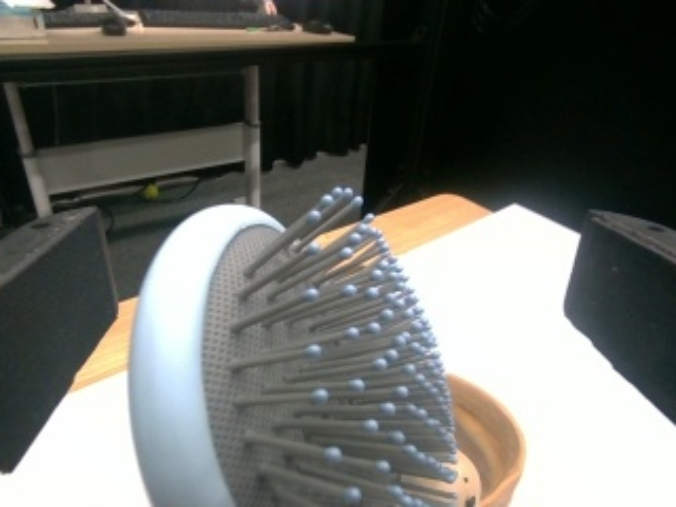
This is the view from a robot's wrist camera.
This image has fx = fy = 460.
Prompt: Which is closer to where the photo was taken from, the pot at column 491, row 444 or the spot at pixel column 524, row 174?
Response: the pot at column 491, row 444

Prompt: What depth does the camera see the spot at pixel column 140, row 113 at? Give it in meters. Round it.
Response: about 1.5 metres

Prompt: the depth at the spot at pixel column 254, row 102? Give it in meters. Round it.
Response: about 1.6 metres

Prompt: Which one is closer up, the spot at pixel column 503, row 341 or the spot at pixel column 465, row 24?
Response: the spot at pixel column 503, row 341

